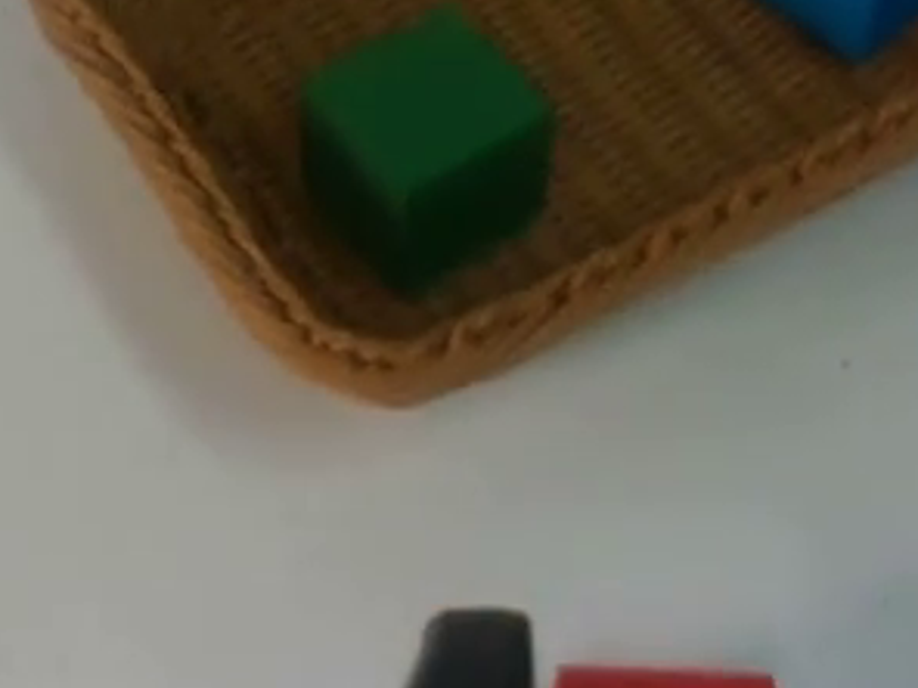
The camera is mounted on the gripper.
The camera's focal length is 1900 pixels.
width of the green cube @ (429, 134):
7 cm
